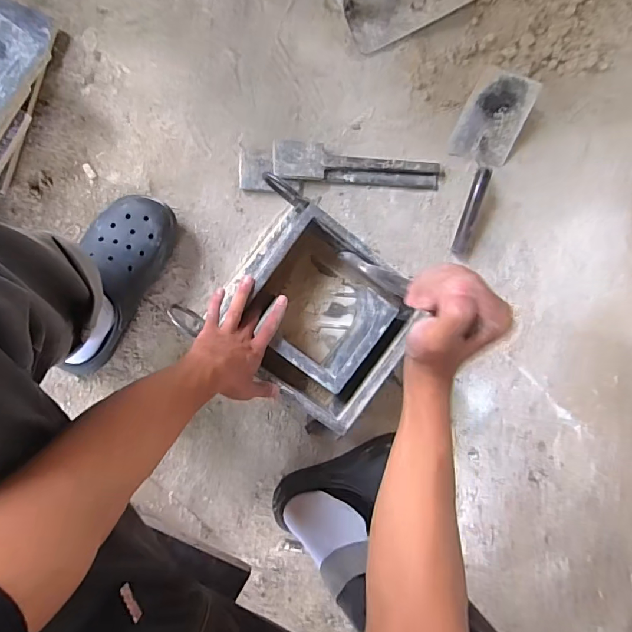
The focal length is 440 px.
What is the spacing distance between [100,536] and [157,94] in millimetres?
623

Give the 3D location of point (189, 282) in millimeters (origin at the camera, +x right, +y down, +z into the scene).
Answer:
(-201, -52, 679)

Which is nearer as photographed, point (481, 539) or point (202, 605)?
point (202, 605)

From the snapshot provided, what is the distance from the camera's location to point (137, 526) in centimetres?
39.3

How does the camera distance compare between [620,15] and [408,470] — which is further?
[620,15]

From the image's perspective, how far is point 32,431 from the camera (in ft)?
0.823

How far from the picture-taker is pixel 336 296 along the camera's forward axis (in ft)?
2.250

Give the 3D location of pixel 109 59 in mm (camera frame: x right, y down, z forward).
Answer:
(-307, -380, 627)

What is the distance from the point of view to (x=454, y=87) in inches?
30.21

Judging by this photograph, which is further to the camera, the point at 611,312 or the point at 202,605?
the point at 611,312

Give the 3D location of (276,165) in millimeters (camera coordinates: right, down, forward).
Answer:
(-65, -230, 680)

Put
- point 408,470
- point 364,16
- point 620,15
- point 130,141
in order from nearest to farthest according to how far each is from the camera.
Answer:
1. point 408,470
2. point 130,141
3. point 364,16
4. point 620,15

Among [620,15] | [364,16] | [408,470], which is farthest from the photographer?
[620,15]

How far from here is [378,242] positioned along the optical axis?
74.9 cm

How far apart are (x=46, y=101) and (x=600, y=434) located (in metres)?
1.083

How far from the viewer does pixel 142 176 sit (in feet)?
2.132

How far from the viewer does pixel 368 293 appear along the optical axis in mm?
628

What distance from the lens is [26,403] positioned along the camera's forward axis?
0.786ft

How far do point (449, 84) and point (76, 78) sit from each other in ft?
1.926

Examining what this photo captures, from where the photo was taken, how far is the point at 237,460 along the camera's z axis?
0.716 metres

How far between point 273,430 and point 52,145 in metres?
0.554

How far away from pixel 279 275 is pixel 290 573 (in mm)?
505

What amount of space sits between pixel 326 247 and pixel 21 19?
0.532m
